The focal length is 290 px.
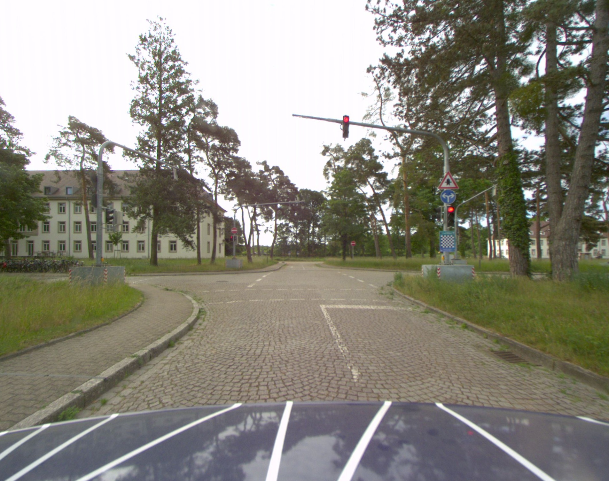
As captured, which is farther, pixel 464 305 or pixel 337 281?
pixel 337 281

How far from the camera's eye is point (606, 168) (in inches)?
578

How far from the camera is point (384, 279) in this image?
2014 cm

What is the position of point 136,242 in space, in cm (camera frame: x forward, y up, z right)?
(5145, -32, -3078)

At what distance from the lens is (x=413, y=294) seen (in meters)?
10.6

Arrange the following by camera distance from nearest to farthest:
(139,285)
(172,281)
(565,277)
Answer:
(565,277) < (139,285) < (172,281)

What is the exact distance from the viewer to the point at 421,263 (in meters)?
31.3

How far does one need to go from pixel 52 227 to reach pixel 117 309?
6031 cm

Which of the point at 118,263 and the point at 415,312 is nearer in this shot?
the point at 415,312

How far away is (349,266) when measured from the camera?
1478 inches

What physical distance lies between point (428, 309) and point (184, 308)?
738 centimetres

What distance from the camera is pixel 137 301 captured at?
368 inches

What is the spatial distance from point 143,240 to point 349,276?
146 feet

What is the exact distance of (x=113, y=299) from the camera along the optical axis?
7942mm

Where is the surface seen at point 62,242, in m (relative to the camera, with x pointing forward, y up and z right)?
(52.04, -0.31, -45.31)

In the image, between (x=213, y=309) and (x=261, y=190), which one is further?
(x=261, y=190)

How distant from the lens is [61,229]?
52.0 m

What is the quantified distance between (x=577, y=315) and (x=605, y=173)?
1306 cm

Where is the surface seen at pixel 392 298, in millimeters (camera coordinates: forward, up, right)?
(11526, -2306, 3407)

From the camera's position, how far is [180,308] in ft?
28.7

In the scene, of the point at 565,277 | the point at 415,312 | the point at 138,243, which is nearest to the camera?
the point at 415,312

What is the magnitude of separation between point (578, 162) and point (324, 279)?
12.9m

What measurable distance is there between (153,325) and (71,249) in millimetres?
59424
